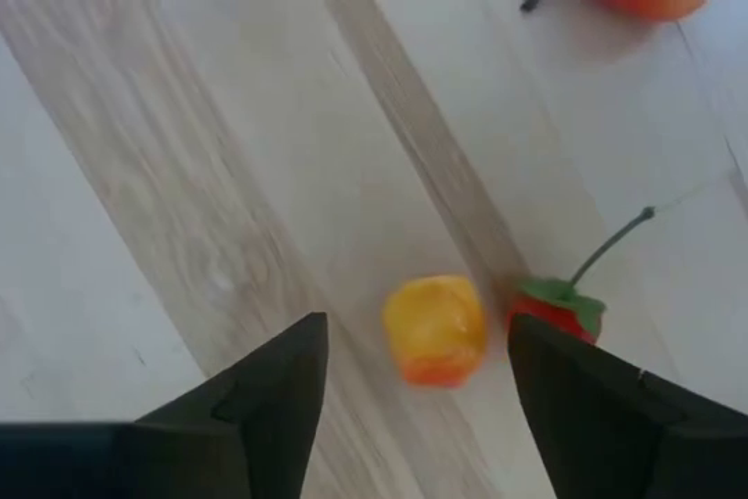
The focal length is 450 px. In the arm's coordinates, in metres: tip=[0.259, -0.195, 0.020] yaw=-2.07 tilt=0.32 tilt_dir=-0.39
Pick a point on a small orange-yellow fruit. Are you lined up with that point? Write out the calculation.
Small orange-yellow fruit: pixel (434, 329)
Spot straight below the gripper: (425, 328)
Gap right in the picture ≈ 0.002 m
Gap up in the picture ≈ 0.000 m
Picture right, in the arm's axes = (cos(yaw), sin(yaw)) = (cos(-2.07), sin(-2.07)) = (-0.479, -0.878)
Picture up, in the arm's axes = (-sin(yaw), cos(yaw)) = (0.878, -0.479)
Move = gap right × picture right + gap up × picture up = 0.002 × (-0.479, -0.878) + 0.000 × (0.878, -0.479) = (-0.001, -0.002) m
Target = tip + move = (0.259, -0.195) + (-0.001, -0.002) = (0.258, -0.197) m
Length of the move = √((-0.001)² + (-0.002)²) = 0.002 m
Lined up (within 0.02 m)? 0.002 < 0.02, so yes
